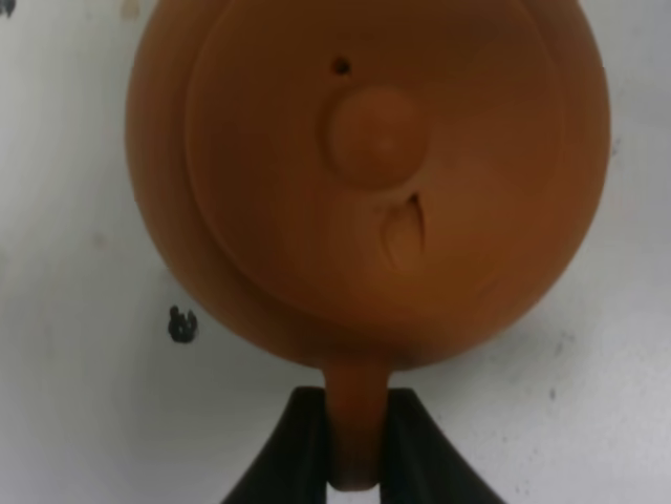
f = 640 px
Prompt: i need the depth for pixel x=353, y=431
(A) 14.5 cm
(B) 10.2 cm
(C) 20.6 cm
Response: B

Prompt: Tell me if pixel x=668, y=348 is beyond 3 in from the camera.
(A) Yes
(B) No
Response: A

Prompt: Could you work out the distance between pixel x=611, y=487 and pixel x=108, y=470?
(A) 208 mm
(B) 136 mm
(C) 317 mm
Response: B

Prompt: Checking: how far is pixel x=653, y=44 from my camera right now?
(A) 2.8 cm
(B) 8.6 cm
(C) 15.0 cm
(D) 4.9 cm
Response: C

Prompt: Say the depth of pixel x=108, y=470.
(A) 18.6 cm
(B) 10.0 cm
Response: A

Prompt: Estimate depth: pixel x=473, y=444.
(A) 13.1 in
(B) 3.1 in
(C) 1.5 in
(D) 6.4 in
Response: D

